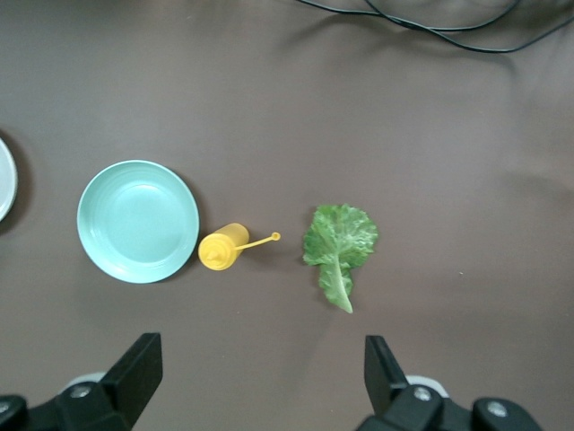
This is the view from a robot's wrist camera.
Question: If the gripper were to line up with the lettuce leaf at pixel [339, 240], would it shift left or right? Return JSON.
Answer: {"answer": "right"}

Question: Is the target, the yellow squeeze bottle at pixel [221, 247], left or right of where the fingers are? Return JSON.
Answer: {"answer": "left"}

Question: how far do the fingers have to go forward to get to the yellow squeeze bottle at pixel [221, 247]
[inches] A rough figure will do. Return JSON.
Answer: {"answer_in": 11}

